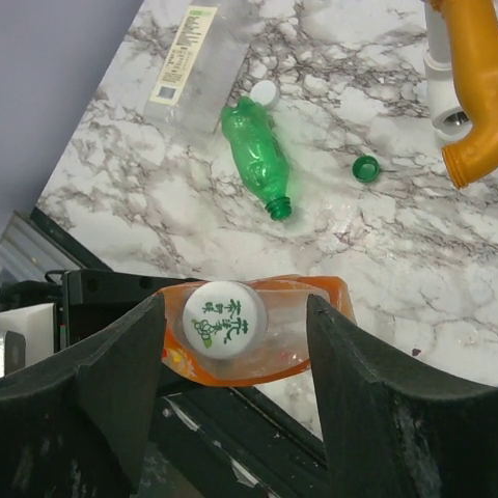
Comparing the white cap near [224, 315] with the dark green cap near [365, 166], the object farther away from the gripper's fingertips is the dark green cap.
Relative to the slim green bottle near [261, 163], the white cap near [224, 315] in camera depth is closer.
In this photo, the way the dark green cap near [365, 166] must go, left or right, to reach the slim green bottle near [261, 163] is left.
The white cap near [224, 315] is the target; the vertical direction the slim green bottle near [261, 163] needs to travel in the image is down.
